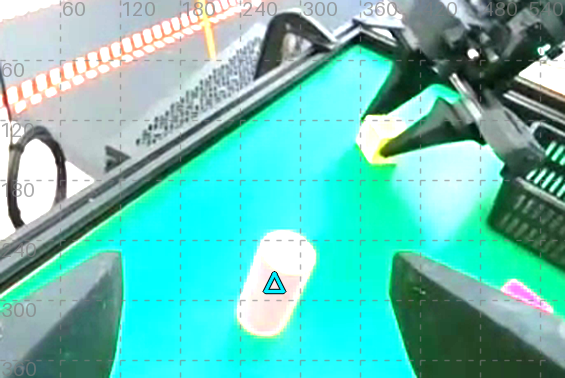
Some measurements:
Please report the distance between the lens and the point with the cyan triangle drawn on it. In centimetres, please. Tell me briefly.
Around 28.8 centimetres.

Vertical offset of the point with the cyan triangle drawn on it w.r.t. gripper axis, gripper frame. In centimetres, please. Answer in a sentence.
Move 9.1 centimetres down.

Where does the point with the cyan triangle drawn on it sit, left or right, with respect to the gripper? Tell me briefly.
Going by the photo, right.

